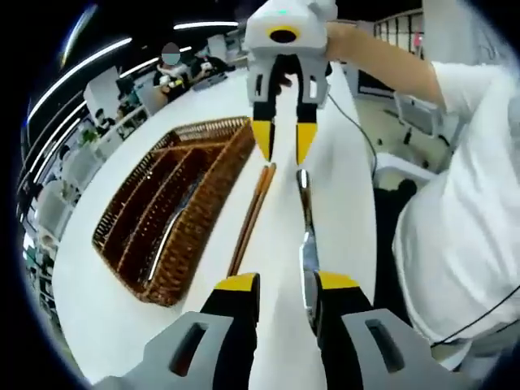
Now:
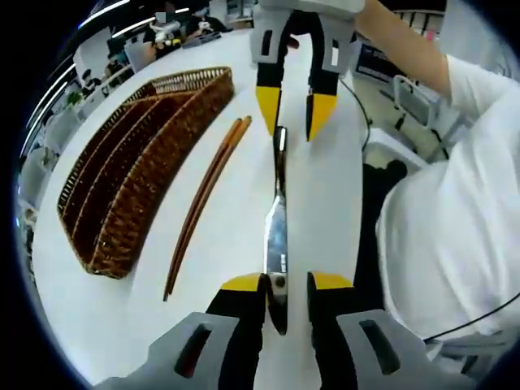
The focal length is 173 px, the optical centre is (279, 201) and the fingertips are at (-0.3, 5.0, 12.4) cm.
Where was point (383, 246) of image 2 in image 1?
[401, 262]
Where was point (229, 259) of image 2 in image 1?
[271, 285]
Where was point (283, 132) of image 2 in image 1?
[303, 173]
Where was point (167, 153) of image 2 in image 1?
[208, 200]
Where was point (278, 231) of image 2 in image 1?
[310, 257]
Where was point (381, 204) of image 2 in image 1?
[395, 223]
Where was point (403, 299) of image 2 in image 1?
[422, 305]
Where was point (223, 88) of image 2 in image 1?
[246, 137]
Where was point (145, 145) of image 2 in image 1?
[188, 192]
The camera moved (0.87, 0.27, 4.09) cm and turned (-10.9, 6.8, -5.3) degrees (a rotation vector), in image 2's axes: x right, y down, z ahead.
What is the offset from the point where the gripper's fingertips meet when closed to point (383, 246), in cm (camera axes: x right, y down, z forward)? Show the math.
In image 1: (401, 262)
Lens distortion: too large to triangulate
Depth: about 22.0 cm
Right of the camera: about 15.9 cm
Down from the camera: about 6.9 cm
Offset = (right, down, depth) - fingertips = (15.9, 6.9, 22.0) - (-0.3, 5.0, 12.4) = (16.2, 1.9, 9.6) cm
Between the fingers? no
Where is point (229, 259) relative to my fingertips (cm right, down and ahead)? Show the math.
In image 1: (271, 285)
Lens distortion: too large to triangulate
Depth: about 13.2 cm
Right of the camera: about -4.1 cm
Down from the camera: about 4.8 cm
Offset = (right, down, depth) - fingertips = (-4.1, 4.8, 13.2) - (-0.3, 5.0, 12.4) = (-3.8, -0.2, 0.8) cm
Between the fingers? maybe
